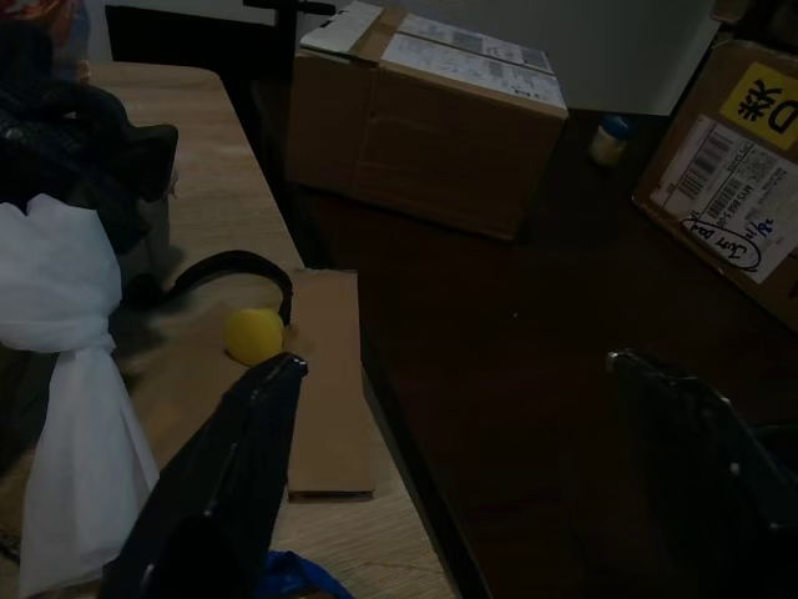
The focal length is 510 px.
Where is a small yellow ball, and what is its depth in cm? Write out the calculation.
Location: (252, 335)
Edges: (223, 337), (283, 337)
Size in pixels = 283 - 223 = 60 px
True size: about 2.9 cm
Depth = focal length * true size / size in pixels = 510 * 2.9 / 60 = 24.6 cm
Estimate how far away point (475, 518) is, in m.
0.243
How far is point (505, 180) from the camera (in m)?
0.410
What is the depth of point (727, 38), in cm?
47.9
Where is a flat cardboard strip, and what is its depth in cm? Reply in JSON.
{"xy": [327, 376], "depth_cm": 25.8}
